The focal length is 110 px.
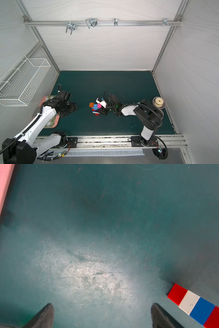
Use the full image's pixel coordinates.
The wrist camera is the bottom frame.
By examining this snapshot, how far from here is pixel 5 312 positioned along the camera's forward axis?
164 millimetres

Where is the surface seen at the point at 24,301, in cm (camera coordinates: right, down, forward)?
(-13.9, 8.4, 16.8)

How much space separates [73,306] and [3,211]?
169 millimetres

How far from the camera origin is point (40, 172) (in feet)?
0.457

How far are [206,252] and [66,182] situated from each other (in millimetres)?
278

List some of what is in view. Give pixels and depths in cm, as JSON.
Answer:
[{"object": "blue block", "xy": [201, 311], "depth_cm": 16.9}]

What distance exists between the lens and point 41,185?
142 millimetres

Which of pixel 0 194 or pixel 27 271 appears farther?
pixel 27 271

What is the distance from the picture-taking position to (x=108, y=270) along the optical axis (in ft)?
0.622

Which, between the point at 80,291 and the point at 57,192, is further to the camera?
the point at 80,291

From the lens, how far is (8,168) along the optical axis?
123 millimetres

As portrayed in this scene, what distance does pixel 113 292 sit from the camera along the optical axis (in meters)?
0.201

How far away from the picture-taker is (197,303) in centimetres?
17.9

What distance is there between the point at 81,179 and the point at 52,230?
7.8 cm

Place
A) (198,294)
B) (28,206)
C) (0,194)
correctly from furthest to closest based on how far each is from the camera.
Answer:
(198,294) > (28,206) > (0,194)

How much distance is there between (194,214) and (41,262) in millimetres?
266

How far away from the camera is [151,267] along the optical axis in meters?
0.208

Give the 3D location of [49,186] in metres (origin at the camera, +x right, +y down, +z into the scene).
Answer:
(-0.081, -0.074, 0.145)
